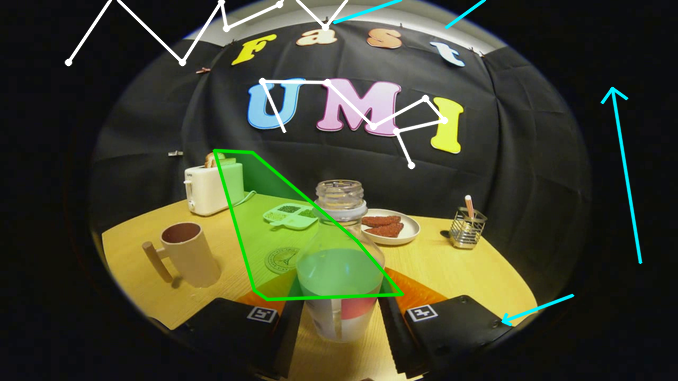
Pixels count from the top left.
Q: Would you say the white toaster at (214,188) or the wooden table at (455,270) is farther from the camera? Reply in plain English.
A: For the white toaster at (214,188) versus the wooden table at (455,270), the deeper object is the white toaster.
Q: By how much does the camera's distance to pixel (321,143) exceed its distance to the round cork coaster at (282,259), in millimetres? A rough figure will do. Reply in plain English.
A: Pixel (321,143) is more remote from the camera than the round cork coaster at (282,259) by 405 millimetres.
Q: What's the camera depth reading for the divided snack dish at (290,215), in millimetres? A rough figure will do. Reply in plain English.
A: From the viewpoint of this photo, the divided snack dish at (290,215) is 474 millimetres away.
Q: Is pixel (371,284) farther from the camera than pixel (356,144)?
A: no
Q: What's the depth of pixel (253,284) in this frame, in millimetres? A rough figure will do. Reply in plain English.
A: The depth of pixel (253,284) is 205 millimetres.
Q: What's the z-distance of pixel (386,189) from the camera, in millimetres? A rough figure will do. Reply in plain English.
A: From the viewpoint of this photo, pixel (386,189) is 695 millimetres away.
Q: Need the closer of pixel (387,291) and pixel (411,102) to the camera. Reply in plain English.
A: Of pixel (387,291) and pixel (411,102), the shallower in depth is pixel (387,291).
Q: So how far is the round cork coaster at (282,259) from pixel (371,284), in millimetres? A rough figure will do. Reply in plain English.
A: Measured point to point, the round cork coaster at (282,259) and pixel (371,284) are 226 millimetres apart.
